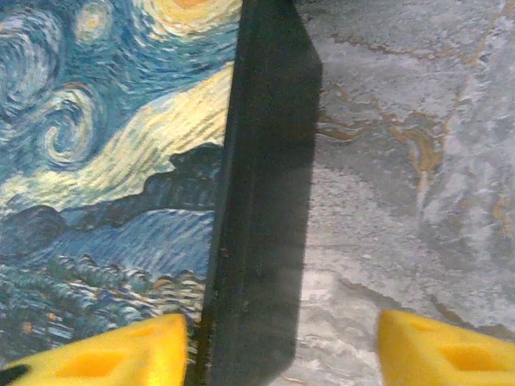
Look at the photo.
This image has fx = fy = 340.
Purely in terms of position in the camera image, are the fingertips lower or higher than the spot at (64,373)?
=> higher
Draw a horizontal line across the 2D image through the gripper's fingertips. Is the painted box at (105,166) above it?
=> yes
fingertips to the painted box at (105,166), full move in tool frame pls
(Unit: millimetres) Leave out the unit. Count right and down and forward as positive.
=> -61, -33, 41
